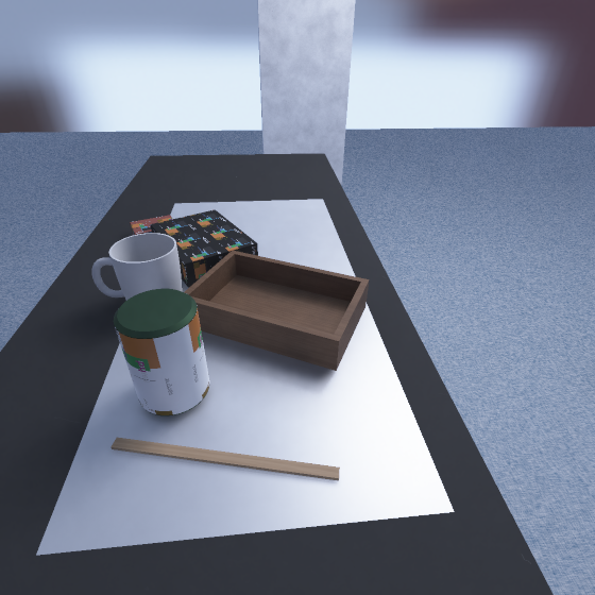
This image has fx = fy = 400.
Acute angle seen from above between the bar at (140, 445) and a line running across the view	8 degrees
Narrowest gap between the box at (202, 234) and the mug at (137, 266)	0.5 inches
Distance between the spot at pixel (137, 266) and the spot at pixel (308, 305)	8.8 inches
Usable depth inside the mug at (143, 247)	3.2 inches
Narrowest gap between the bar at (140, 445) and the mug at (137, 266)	7.4 inches
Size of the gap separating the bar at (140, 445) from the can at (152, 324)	1.2 inches
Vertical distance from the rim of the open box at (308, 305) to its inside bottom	1.4 inches
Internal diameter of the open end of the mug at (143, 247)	3.1 inches
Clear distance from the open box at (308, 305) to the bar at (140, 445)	4.8 inches
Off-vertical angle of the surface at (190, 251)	90 degrees
